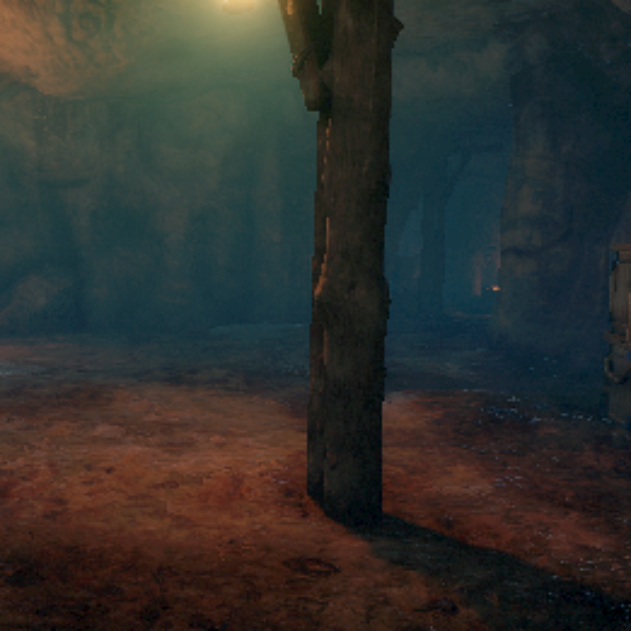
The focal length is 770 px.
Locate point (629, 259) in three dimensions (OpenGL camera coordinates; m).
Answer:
(2.75, 0.50, -8.00)

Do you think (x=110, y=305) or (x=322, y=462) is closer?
(x=322, y=462)

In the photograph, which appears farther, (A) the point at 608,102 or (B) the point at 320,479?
(A) the point at 608,102

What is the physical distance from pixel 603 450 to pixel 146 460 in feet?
12.6

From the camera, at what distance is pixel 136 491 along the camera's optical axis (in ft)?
16.6

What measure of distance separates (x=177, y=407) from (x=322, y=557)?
3.81m

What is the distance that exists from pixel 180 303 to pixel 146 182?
2.73 m

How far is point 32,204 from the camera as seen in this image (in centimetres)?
1662

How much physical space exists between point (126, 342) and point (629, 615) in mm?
11357

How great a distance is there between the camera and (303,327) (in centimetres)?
1598

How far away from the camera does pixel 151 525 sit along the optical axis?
4523mm

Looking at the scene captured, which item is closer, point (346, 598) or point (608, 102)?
point (346, 598)

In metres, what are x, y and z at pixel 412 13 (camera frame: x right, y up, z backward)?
(1.30, 4.51, -12.35)

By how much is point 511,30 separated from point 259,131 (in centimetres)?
621

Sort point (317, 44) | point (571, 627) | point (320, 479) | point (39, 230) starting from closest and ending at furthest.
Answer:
1. point (571, 627)
2. point (317, 44)
3. point (320, 479)
4. point (39, 230)

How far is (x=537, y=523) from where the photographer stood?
16.6 ft

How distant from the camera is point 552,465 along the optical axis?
6.56 meters

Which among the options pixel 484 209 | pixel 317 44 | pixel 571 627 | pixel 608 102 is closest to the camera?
pixel 571 627

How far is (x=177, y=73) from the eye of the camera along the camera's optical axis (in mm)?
13206

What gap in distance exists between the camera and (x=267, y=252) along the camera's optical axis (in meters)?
17.9

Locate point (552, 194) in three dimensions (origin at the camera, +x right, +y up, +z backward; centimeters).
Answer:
(354, 189, -1351)

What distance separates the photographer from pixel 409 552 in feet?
14.5

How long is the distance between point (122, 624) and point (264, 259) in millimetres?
14898
